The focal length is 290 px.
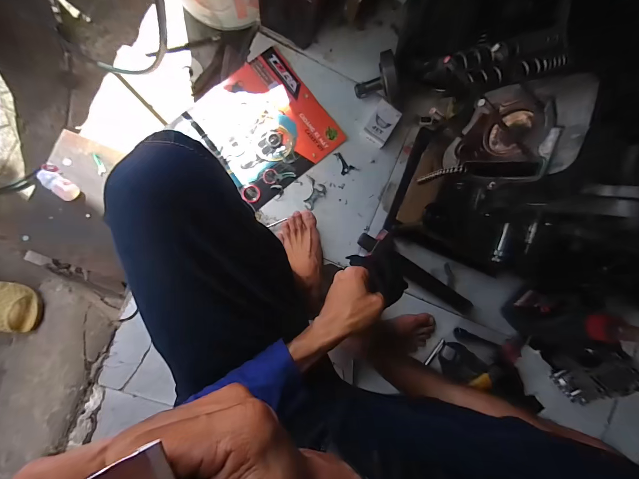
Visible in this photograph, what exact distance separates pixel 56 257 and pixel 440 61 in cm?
97.2

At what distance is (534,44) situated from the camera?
1.918 feet

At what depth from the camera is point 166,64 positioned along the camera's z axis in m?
0.75

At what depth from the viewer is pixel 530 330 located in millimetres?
687

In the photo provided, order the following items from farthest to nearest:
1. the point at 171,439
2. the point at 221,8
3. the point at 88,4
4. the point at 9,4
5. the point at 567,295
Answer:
the point at 88,4
the point at 9,4
the point at 221,8
the point at 567,295
the point at 171,439

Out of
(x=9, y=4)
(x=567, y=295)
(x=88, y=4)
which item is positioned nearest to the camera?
(x=567, y=295)

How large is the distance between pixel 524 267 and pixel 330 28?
639 millimetres

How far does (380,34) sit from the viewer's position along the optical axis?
68.9 centimetres

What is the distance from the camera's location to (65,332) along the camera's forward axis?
61.3 cm

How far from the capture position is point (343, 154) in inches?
26.15

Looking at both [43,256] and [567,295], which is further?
[43,256]

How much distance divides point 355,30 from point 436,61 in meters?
0.20

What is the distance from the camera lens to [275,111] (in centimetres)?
64.2

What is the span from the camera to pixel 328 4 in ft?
2.10

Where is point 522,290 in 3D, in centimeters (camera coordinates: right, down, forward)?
(47.8, 12.0, 69.2)

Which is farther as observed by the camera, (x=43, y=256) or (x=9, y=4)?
(x=9, y=4)

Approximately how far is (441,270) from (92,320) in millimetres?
772

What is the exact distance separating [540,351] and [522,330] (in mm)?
95

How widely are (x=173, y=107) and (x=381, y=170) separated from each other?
0.55 m

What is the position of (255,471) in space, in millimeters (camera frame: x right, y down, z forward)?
(-28, 100, 127)

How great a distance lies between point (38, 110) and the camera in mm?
933

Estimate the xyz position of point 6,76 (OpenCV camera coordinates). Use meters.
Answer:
(-0.972, -0.506, 0.913)
